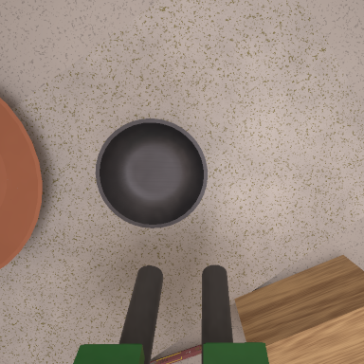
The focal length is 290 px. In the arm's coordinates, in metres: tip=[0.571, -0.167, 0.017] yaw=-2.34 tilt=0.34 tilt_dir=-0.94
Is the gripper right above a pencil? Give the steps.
Pencil: at (178, 356)
Spot straight below the gripper: (184, 221)
Error right in the image ≈ -0.008 m
Error up in the image ≈ -0.127 m
Image right, in the arm's axes = (cos(yaw), sin(yaw)) = (cos(-2.34), sin(-2.34)) = (-0.696, -0.718)
Image up, in the arm's axes = (-sin(yaw), cos(yaw)) = (0.718, -0.696)
Move = error right · image right + error up · image up = -0.008 · (-0.696, -0.718) + (-0.127) · (0.718, -0.696) = (-0.086, 0.094) m
Goal = tip + move = (0.571, -0.167) + (-0.086, 0.094) = (0.485, -0.073) m
Distance to move = √((-0.086)² + 0.094²) = 0.127 m
Lined up (within 0.02 m)? 0.127 ≥ 0.02, so no
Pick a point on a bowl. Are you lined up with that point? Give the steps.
Bowl: at (151, 172)
Spot straight below the gripper: (184, 221)
Error right in the image ≈ -0.027 m
Error up in the image ≈ 0.044 m
Image right, in the arm's axes = (cos(yaw), sin(yaw)) = (cos(-2.34), sin(-2.34)) = (-0.696, -0.718)
Image up, in the arm's axes = (-sin(yaw), cos(yaw)) = (0.718, -0.696)
Move = error right · image right + error up · image up = -0.027 · (-0.696, -0.718) + 0.044 · (0.718, -0.696) = (0.050, -0.011) m
Goal = tip + move = (0.571, -0.167) + (0.050, -0.011) = (0.621, -0.178) m
Distance to move = √(0.050² + (-0.011)²) = 0.051 m
Lined up (within 0.02 m)? 0.051 ≥ 0.02, so no
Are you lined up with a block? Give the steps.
Block: at (323, 317)
Spot straight below the gripper: (184, 221)
Error right in the image ≈ 0.099 m
Error up in the image ≈ -0.055 m
Image right, in the arm's axes = (cos(yaw), sin(yaw)) = (cos(-2.34), sin(-2.34)) = (-0.696, -0.718)
Image up, in the arm's axes = (-sin(yaw), cos(yaw)) = (0.718, -0.696)
Move = error right · image right + error up · image up = 0.099 · (-0.696, -0.718) + (-0.055) · (0.718, -0.696) = (-0.108, -0.033) m
Goal = tip + move = (0.571, -0.167) + (-0.108, -0.033) = (0.463, -0.200) m
Distance to move = √((-0.108)² + (-0.033)²) = 0.113 m
Lined up (within 0.02 m)? 0.113 ≥ 0.02, so no
